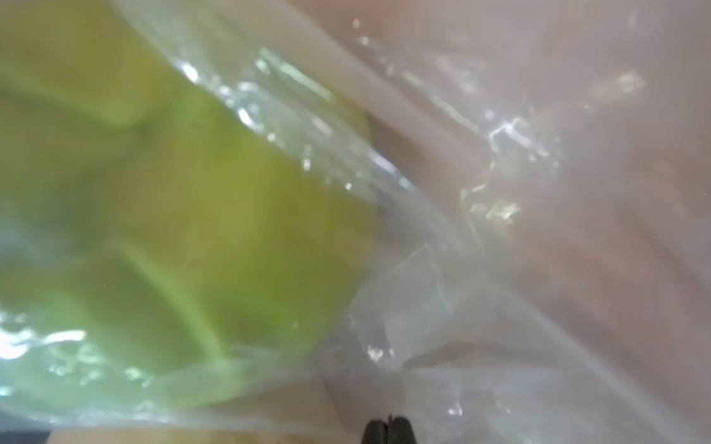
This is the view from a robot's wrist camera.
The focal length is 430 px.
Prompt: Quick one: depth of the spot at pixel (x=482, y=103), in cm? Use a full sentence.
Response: Measured from the camera, the spot at pixel (x=482, y=103) is 6.7 cm away.

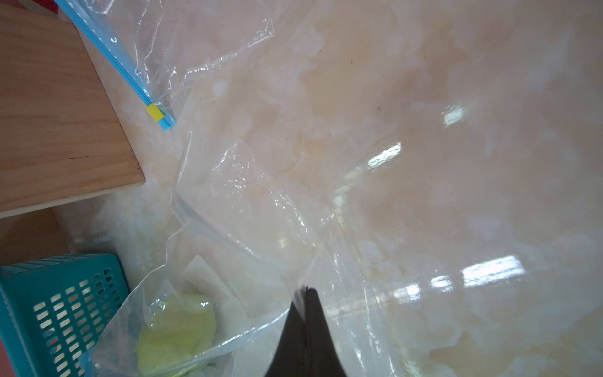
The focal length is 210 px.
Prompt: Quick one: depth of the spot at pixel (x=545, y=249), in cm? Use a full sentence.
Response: Measured from the camera, the spot at pixel (x=545, y=249) is 10.1 cm away.

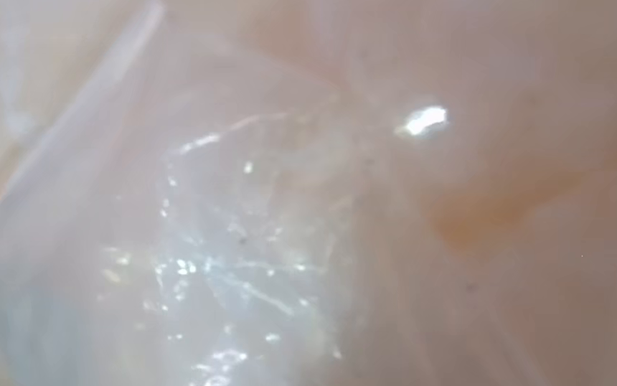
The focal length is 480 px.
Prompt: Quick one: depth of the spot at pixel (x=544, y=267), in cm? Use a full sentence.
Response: Measured from the camera, the spot at pixel (x=544, y=267) is 6.7 cm away.

